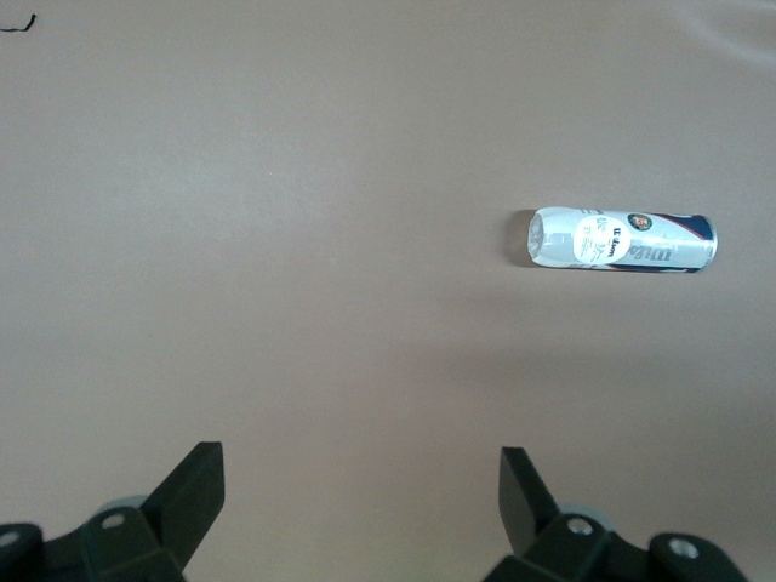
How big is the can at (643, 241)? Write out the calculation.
Actual size ≈ 22.7 cm
Endpoints: (528, 235), (716, 245)
Size in pixels = sqrt((716 - 528)^2 + (245 - 235)^2) = 188 px
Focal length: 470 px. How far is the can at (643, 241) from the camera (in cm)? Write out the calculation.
Depth = focal length * actual size / size in pixels = 470 * 22.7 / 188 = 56.8 cm
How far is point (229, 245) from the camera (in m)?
0.618
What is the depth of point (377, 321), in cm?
63.8
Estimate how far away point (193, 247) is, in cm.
61.6
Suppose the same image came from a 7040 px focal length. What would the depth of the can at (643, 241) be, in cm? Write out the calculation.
Depth = focal length * actual size / size in pixels = 7040 * 22.7 / 188 = 850.0 cm
